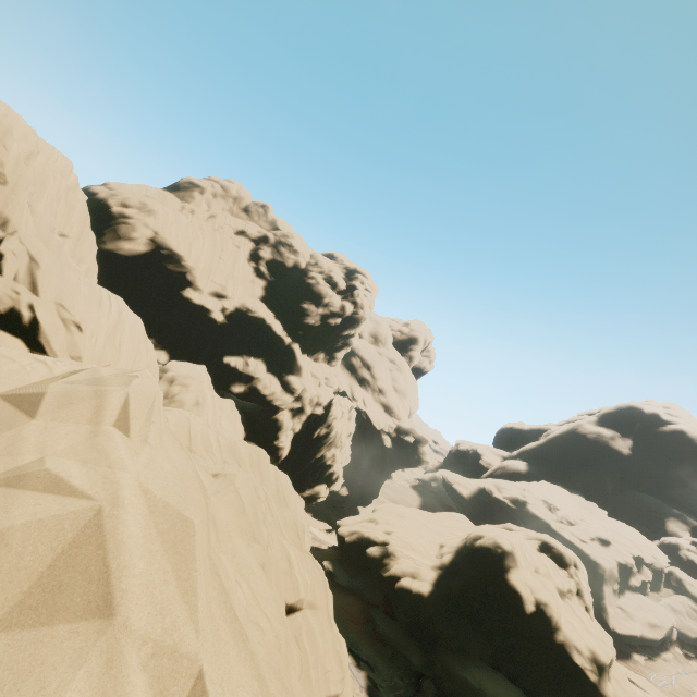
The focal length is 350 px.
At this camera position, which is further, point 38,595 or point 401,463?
point 401,463

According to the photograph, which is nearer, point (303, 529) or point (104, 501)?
point (104, 501)

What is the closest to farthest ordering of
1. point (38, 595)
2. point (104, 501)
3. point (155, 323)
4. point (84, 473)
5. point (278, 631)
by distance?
point (38, 595) < point (104, 501) < point (84, 473) < point (278, 631) < point (155, 323)

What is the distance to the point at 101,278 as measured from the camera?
3378 cm

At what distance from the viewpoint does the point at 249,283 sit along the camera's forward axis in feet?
152

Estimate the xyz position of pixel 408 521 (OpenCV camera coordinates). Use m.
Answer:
(7.17, 20.48, 41.34)

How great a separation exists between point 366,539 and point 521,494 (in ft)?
140

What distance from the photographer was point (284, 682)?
5805 millimetres

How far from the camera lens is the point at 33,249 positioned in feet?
50.9

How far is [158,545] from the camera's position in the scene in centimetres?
250

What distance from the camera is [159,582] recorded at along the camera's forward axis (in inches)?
91.0

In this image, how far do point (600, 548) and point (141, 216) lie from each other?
79.0 metres

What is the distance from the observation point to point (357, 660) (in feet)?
83.5

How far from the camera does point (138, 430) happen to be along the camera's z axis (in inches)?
138

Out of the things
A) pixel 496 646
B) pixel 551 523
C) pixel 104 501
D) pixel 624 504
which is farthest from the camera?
pixel 624 504

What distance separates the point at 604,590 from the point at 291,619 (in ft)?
194

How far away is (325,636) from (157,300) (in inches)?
1335

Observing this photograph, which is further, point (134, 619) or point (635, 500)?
point (635, 500)

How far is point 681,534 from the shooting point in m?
67.8

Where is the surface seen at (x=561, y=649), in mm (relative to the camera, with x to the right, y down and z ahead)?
(15598, 22061, 25531)

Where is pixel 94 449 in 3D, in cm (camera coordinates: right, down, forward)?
(-219, 87, 301)

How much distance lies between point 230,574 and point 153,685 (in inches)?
49.2

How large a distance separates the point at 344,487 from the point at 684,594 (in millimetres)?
55653
